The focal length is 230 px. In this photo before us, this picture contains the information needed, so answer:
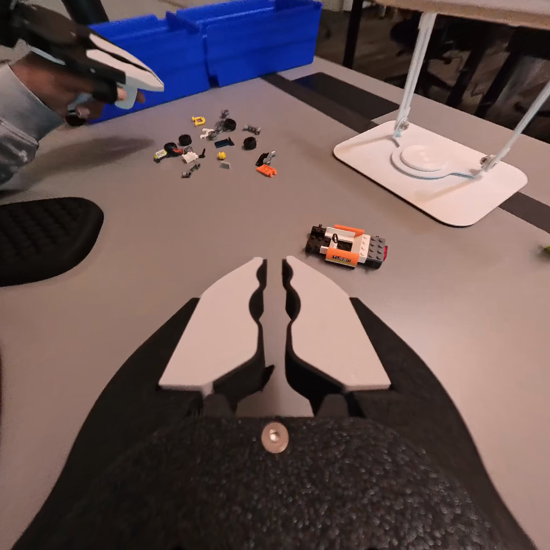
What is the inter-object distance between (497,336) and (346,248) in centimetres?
15.2

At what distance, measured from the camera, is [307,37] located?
550mm

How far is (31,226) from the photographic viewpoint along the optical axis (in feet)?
0.915

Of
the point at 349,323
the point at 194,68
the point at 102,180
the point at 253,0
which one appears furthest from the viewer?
the point at 253,0

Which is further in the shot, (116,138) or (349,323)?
(116,138)

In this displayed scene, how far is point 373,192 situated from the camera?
1.028 feet

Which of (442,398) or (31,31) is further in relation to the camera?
(31,31)

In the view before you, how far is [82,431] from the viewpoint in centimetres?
5.4

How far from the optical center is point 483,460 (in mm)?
156

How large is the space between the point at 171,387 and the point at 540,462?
244 mm

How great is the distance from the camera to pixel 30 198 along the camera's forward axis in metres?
0.341

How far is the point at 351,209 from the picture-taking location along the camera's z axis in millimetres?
296

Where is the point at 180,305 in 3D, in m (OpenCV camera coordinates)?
(-0.095, 0.030, 0.232)

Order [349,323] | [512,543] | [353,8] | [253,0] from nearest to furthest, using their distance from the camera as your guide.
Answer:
[512,543] → [349,323] → [253,0] → [353,8]

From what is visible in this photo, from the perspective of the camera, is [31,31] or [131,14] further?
[131,14]

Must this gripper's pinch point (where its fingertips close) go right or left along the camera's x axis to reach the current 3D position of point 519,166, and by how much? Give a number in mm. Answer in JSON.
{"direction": "right", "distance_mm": 347}

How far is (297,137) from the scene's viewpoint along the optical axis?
40.0 cm

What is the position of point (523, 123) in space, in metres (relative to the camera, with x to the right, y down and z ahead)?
(0.265, -0.161, 0.246)

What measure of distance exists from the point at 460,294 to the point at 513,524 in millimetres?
230

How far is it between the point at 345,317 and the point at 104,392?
77mm

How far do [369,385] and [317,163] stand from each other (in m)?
0.358

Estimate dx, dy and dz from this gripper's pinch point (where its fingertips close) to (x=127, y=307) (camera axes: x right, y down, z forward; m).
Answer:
(-0.150, 0.041, 0.089)

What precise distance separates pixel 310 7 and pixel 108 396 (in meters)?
0.773

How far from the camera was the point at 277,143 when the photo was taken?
39.5 cm

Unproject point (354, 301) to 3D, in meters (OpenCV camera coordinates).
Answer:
(0.032, 0.011, 0.094)

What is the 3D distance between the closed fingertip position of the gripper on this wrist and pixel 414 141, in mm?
375

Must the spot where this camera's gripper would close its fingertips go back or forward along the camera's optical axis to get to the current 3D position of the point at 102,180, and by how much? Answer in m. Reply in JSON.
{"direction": "forward", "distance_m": 0.214}
